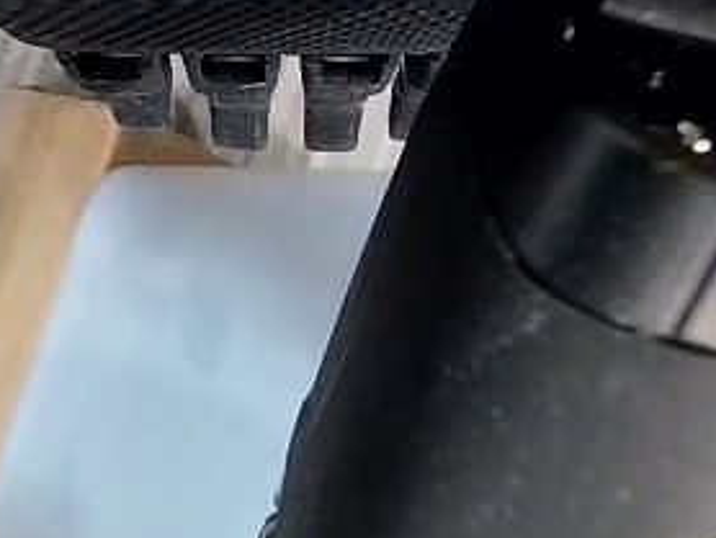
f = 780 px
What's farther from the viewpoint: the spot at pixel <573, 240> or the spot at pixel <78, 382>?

spot at pixel <78, 382>

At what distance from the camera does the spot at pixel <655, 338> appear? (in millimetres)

75

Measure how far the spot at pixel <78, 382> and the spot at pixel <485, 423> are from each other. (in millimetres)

527

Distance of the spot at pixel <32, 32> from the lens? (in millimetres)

105

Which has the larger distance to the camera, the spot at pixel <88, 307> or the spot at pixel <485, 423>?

spot at pixel <88, 307>

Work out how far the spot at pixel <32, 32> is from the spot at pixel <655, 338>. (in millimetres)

89

